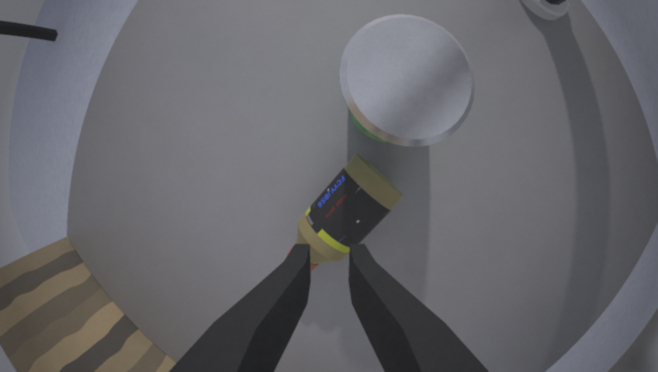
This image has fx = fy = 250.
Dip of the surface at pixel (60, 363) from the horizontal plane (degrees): 90°
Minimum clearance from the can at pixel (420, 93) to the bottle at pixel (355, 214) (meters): 0.018 metres
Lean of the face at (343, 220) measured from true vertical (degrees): 86°
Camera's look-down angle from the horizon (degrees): 77°
